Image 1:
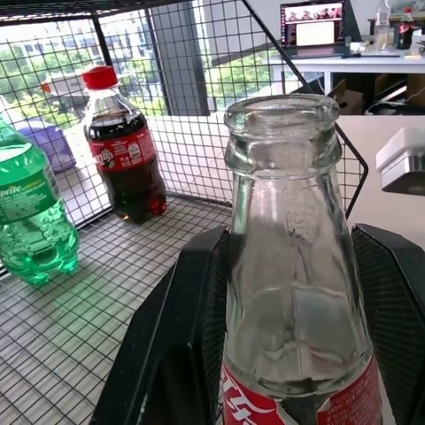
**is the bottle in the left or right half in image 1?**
right

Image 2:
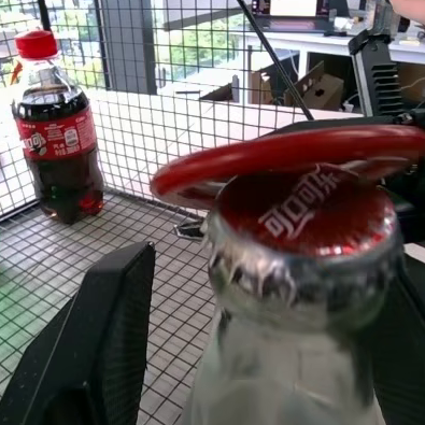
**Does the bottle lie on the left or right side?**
left

